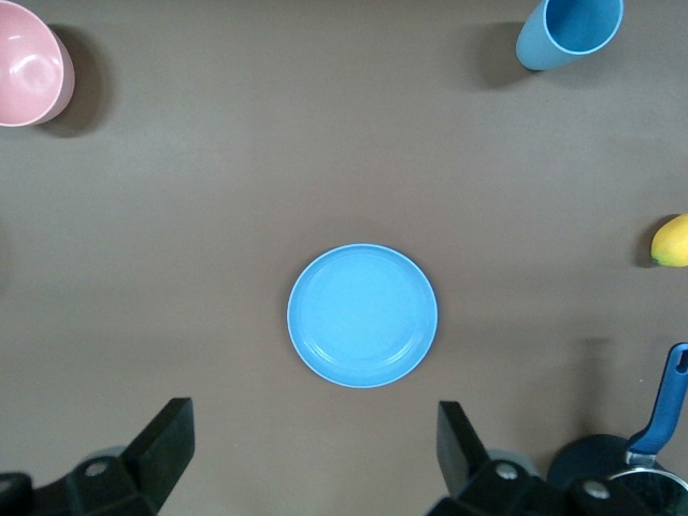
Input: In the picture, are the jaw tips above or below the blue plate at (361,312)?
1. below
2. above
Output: 1
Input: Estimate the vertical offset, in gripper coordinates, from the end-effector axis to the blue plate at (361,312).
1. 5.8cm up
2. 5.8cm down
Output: 2
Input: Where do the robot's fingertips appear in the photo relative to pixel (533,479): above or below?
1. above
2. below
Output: 1
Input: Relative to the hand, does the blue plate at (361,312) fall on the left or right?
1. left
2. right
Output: 2
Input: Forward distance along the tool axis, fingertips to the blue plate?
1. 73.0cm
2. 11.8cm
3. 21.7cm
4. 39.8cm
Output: 4
